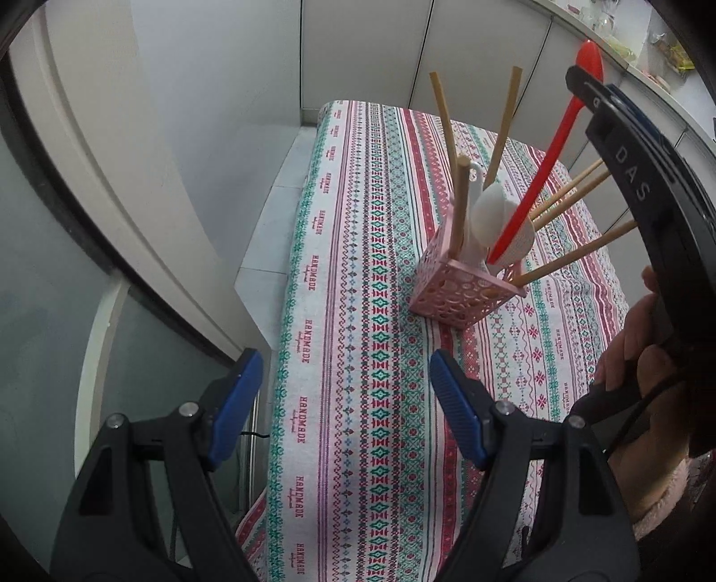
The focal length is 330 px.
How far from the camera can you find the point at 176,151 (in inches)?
11.26

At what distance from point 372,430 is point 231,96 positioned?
20.59 inches

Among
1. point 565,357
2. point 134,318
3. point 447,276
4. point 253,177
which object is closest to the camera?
point 134,318

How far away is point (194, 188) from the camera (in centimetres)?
35.2

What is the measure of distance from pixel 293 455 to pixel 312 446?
0.058 feet

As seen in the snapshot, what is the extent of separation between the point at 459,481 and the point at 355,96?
1009 millimetres

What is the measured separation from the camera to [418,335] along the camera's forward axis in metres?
0.261

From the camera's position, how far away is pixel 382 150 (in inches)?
15.71

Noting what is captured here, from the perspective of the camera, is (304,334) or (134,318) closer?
(134,318)

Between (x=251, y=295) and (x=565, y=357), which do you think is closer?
(x=565, y=357)

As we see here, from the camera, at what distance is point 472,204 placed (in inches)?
6.86

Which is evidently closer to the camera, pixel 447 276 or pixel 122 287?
pixel 122 287

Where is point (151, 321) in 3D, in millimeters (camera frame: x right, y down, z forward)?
(-136, 24, 162)

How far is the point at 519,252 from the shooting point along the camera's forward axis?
6.96 inches

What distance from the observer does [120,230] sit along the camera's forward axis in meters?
0.103

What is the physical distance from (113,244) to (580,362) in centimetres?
46.4

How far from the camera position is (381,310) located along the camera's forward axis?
0.271 metres

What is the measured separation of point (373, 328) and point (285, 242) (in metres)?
0.503

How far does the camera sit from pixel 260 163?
610mm

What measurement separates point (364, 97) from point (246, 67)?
52.6 centimetres

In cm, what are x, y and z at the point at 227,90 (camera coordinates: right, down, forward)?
(-19.8, -32.6, 35.5)

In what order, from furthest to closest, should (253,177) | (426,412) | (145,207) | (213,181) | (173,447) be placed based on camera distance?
(253,177)
(213,181)
(426,412)
(145,207)
(173,447)

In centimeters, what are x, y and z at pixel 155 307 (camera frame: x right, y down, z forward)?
(-13.3, 1.4, 16.5)
